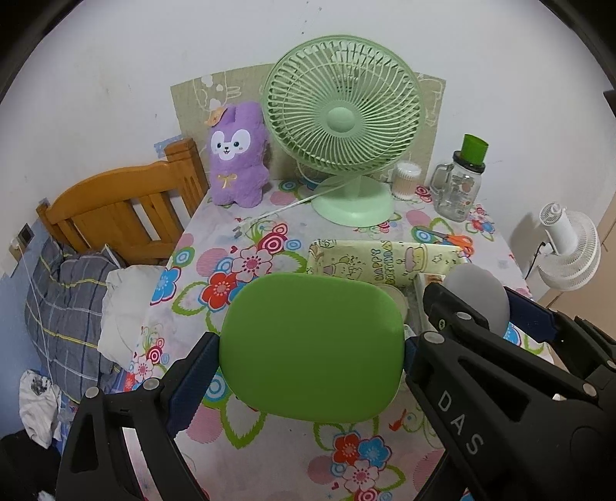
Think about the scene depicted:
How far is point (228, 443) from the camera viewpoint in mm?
210

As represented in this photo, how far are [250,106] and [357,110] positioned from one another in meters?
0.272

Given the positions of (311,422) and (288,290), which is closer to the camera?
(288,290)

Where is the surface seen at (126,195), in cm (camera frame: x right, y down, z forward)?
(-53.7, -21.6, 51.0)

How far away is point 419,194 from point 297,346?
0.520 meters

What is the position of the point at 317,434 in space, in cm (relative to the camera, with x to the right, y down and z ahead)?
(0.7, 18.5, 21.9)

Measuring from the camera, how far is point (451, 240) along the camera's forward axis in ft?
1.315

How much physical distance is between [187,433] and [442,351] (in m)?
0.302

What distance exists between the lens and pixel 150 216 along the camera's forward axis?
1.923 ft

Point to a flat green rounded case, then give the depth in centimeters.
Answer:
(312, 347), 10.2 centimeters

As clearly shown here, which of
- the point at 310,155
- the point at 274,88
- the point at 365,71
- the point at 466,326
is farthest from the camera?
the point at 310,155

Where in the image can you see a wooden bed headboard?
[116,208]

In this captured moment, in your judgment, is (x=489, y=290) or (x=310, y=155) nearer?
(x=489, y=290)

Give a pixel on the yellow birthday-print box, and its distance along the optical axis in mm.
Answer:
[385, 258], 277 mm

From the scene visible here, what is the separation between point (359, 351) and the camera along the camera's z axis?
0.101m

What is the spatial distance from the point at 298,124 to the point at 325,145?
46 mm

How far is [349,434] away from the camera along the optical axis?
21.7 cm

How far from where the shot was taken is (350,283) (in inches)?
4.62

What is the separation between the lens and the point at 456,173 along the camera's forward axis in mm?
369

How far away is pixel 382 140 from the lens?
0.258 metres
